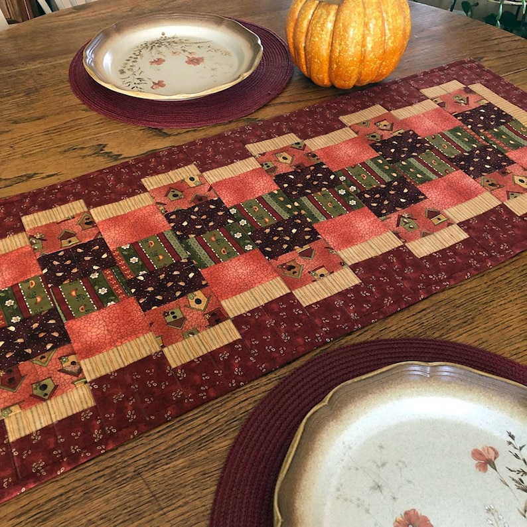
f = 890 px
Is the camera closer to the floral patterned plate at <173, 56> than to pixel <98, 404>?
=> no
What distance separates the burgundy woven placemat at <200, 106> from the camera?
=> 140 cm
What is the distance between the camera and pixel <496, 268>?
=> 116 cm
Guess how far pixel <51, 364> is from the lens.
=> 106 cm
Pixel <3, 162> is how far from the camera?
=> 129 cm
Measure the straight-line distance from the burgundy woven placemat at <200, 106> to the floral patterned plate at <173, 56>.
=> 13 cm
